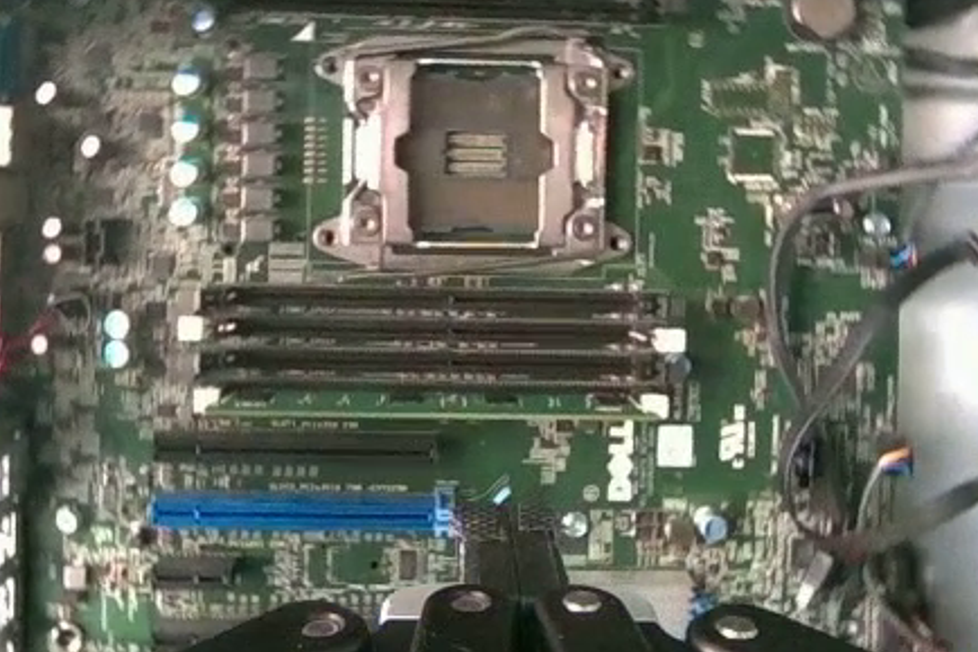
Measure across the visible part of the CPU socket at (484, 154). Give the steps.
Actual span ≈ 8.4 cm
Edges: (343, 154), (605, 154)
Span in pixels = 605 - 343 = 262 px
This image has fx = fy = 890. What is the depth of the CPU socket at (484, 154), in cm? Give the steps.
Distance from the camera = focal length * actual span / span in pixels = 890 * 8.4 / 262 = 28.5 cm
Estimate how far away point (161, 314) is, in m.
0.288
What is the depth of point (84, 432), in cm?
28.8
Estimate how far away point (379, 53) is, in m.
0.286
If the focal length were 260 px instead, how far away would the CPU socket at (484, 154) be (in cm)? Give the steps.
Distance from the camera = focal length * actual span / span in pixels = 260 * 8.4 / 262 = 8.3 cm
